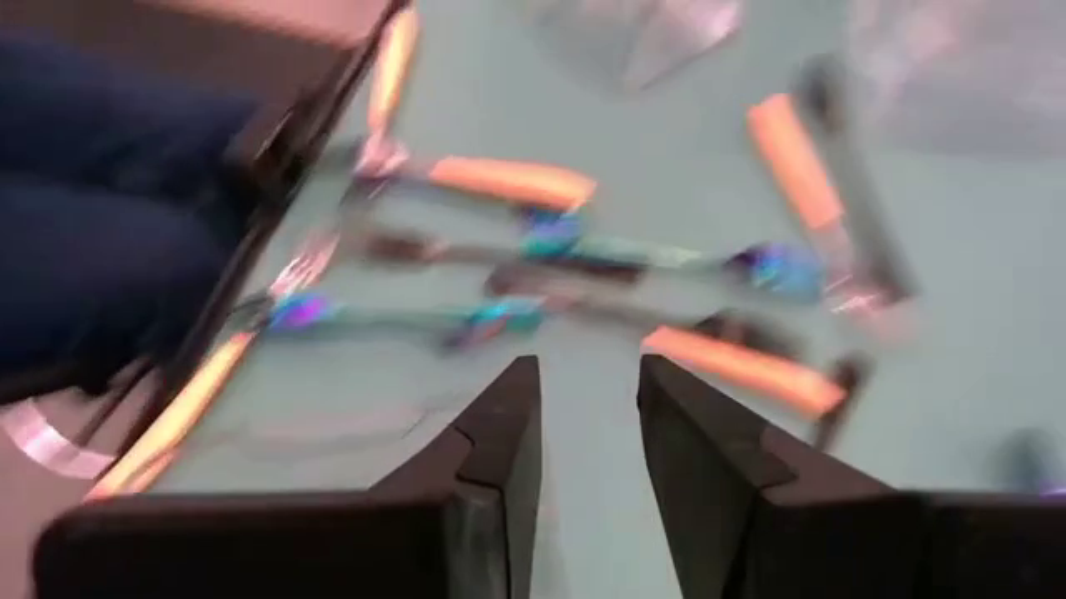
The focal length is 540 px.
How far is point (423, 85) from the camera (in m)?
0.44
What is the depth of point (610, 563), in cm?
29.2
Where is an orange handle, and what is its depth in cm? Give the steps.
Pixel: (793, 383)
Edges: (658, 329), (839, 403)
Size in pixels = √((839 - 658)² + (403 - 329)²) = 196 px
Real size ≈ 11.6 cm
Depth = focal length · real size / size in pixels = 540 · 11.6 / 196 = 32.0 cm
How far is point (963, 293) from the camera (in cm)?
35.9
